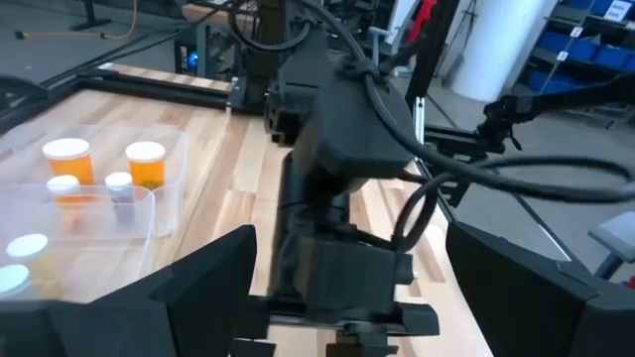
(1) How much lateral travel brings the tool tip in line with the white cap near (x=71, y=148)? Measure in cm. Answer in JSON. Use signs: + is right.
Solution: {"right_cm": -31.8}
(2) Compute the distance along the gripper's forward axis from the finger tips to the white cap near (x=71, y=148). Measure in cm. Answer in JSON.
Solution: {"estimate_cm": 28.5}
